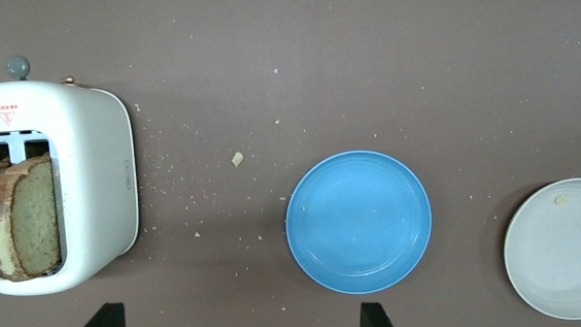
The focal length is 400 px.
Were the toaster exchanged with an item placed at the very middle of the picture, in which direction, left or right, would the toaster be carried? right
If this photo were printed across a two-page spread, which page would the toaster be on, left or right? left
